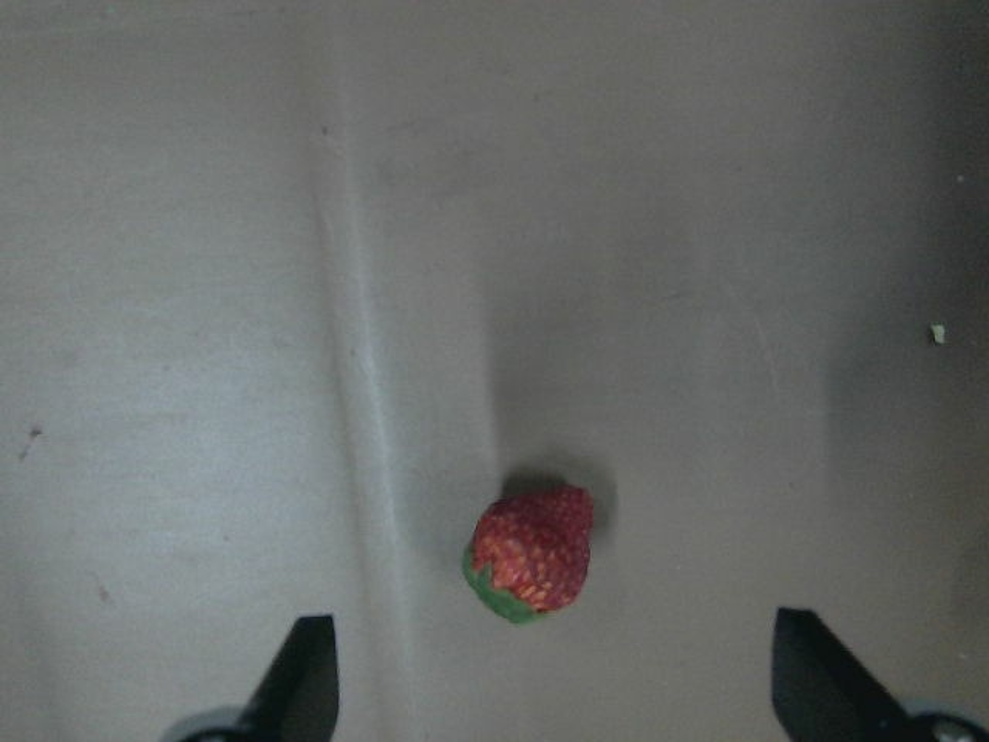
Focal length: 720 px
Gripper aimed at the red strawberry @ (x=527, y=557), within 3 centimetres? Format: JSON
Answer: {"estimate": true}
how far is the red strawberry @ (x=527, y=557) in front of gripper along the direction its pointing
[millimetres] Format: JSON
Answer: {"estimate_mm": 13}
